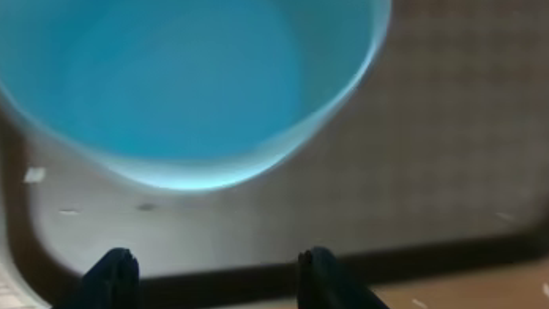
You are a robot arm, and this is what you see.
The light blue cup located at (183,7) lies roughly 118 mm from the fingertips.
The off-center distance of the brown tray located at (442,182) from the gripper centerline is 115 mm right.
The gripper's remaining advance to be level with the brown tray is 140 mm.
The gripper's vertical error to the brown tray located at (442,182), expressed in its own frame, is 80 mm down.
